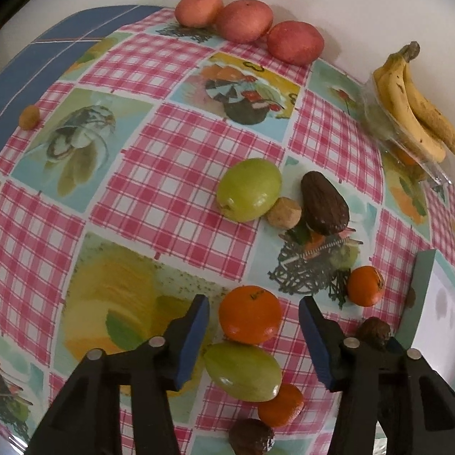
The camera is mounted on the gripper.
To get to the dark wrinkled fruit located at x=326, y=211, must the orange located at x=249, y=312 move right or left in the picture?
Answer:
Right.
If the robot picked up the orange located at x=249, y=312 and carried it over to the dark wrinkled fruit located at x=326, y=211, would it move up or down in the image?
Answer:
Up.
If the dark wrinkled fruit located at x=326, y=211 stays put, which way does the green mango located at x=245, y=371 go to reach it, right or left?
Answer:
Right.
Picture-wise, is the green mango up or down from the dark wrinkled fruit located at x=326, y=211?
Answer:
Down.
If the gripper fingers can only open to 0.09 m, is the orange located at x=249, y=312 too wide to fit between them?
Answer:
No.
